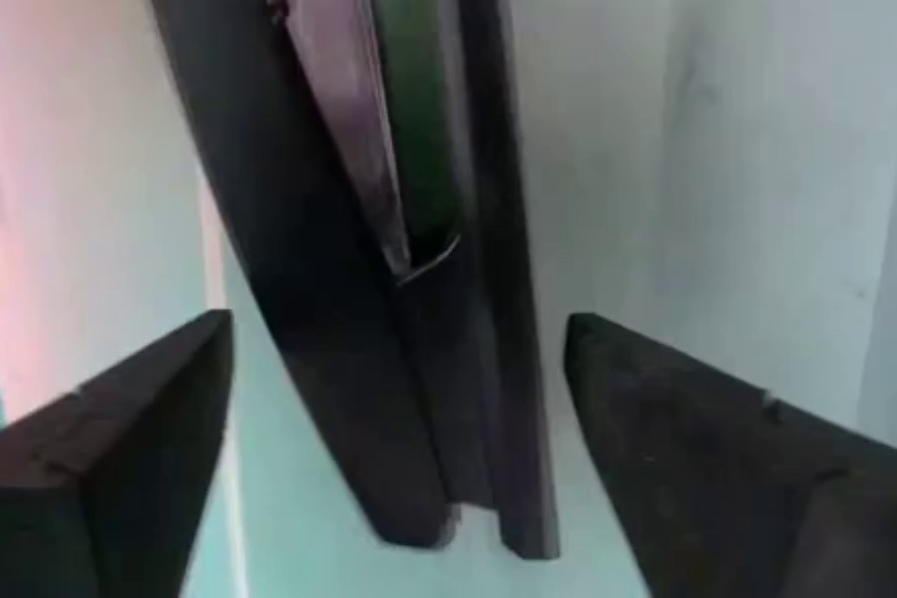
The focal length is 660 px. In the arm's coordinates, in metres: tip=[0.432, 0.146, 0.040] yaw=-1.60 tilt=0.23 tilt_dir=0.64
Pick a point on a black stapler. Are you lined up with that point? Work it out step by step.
Black stapler: at (344, 215)
Where the gripper would land: (412, 354)
Error right in the picture ≈ -0.010 m
Error up in the picture ≈ 0.024 m
Picture right, in the arm's axes = (cos(yaw), sin(yaw)) = (cos(-1.60), sin(-1.60)) = (-0.029, -1.000)
Picture up, in the arm's axes = (-sin(yaw), cos(yaw)) = (1.000, -0.029)
Move = error right · picture right + error up · picture up = -0.010 · (-0.029, -1.000) + 0.024 · (1.000, -0.029) = (0.024, 0.009) m
New position = tip + move = (0.432, 0.146) + (0.024, 0.009) = (0.456, 0.155) m
Distance to move = √(0.024² + 0.009²) = 0.026 m
Lined up (within 0.02 m)? 0.026 ≥ 0.02, so no
